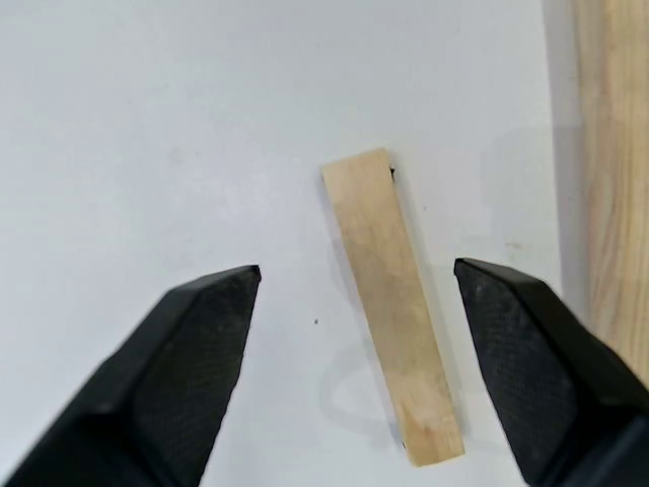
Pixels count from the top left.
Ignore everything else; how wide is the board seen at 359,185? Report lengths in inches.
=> 1.1 inches.
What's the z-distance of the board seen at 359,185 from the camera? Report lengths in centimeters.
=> 13.0 centimeters.
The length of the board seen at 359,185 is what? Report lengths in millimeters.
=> 147 millimeters.
